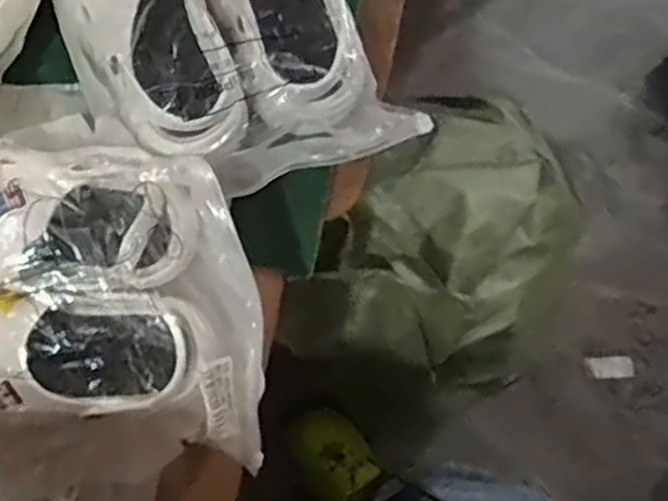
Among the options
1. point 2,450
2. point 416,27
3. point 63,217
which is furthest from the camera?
point 416,27

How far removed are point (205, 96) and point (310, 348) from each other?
503 millimetres

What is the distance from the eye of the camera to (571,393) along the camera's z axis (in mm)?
1530

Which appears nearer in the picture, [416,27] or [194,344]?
[194,344]

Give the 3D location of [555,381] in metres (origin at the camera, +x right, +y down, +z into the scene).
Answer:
(0.400, 0.239, 1.529)

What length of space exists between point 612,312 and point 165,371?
1180 millimetres

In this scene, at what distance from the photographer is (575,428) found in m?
1.541

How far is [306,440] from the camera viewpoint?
1.340 metres

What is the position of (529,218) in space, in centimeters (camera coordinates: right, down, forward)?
(27.5, -5.0, 115.5)

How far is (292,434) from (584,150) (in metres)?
0.820

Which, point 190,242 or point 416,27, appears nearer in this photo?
point 190,242

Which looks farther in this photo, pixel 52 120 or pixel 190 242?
pixel 52 120

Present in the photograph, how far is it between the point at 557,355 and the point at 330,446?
47.6 cm

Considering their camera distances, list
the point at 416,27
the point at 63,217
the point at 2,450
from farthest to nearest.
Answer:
the point at 416,27 → the point at 2,450 → the point at 63,217

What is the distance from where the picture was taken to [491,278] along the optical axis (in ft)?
3.678

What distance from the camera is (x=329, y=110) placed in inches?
25.56

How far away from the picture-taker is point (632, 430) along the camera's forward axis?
5.039 ft

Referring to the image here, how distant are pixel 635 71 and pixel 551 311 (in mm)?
534

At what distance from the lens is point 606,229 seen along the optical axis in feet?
5.283

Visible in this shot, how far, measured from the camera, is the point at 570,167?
1.598 meters

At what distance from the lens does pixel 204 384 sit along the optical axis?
584 millimetres

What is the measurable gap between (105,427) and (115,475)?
0.136 feet

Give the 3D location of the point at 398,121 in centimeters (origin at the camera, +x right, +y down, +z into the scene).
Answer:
(5.2, -11.1, 65.6)
